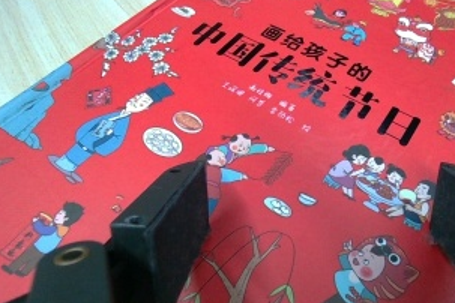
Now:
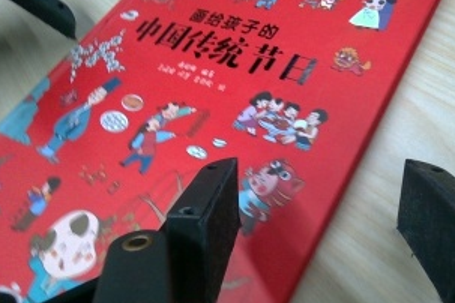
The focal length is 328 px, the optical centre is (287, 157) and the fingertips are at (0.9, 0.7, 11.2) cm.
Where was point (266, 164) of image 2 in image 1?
[369, 239]
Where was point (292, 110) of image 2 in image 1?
[395, 175]
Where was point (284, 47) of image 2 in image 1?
[380, 95]
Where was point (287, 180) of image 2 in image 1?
[397, 265]
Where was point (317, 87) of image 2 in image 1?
[424, 153]
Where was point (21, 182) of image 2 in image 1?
[23, 201]
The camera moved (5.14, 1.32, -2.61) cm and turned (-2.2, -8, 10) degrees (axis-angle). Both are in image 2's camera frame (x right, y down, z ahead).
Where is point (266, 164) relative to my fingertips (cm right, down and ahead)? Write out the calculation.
Match in image 1: (369, 239)
Lens distortion: small
Without the rotation = (369, 239) rotated by (2.2, 8, -10) degrees = (431, 209)
Shift in x = 431 − 266 = 165 px
Pixels from centre = 431 − 287 = 144 px
Depth = (focal length × move right − pixels from centre × move ahead) / shift = (328 × 5.14 − 144 × (-2.61)) / 165 = (1685.92 − (-375.84)) / 165 = 2061.76 / 165 = 12.5 cm
Right of the camera = (x − centre x) × depth / focal length = (266 − 287) × 12.5 / 328 = -0.8 cm
Down from the camera = (y − centre y) × depth / focal length = (164 − 157) × 12.5 / 328 = 0.3 cm
From the fingertips = (right, down, depth) − fingertips = (-0.8, 0.3, 12.5) − (0.9, 0.7, 11.2) = (-1.7, -0.4, 1.3) cm
If I closed now, would that point be between the fingertips? maybe
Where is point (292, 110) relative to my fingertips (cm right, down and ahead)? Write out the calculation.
Match in image 1: (395, 175)
Lens distortion: small
Without the rotation = (395, 175) rotated by (2.2, 8, -10) degrees = (449, 139)
Shift in x = 449 − 292 = 157 px
Pixels from centre = 449 − 287 = 162 px
Depth = (focal length × move right − pixels from centre × move ahead) / shift = (328 × 5.14 − 162 × (-2.61)) / 157 = (1685.92 − (-422.82)) / 157 = 2108.74 / 157 = 13.4 cm
Right of the camera = (x − centre x) × depth / focal length = (292 − 287) × 13.4 / 328 = 0.2 cm
Down from the camera = (y − centre y) × depth / focal length = (110 − 157) × 13.4 / 328 = -1.9 cm
From the fingertips = (right, down, depth) − fingertips = (0.2, -1.9, 13.4) − (0.9, 0.7, 11.2) = (-0.7, -2.6, 2.2) cm
If I closed now, would that point be between the fingertips? no
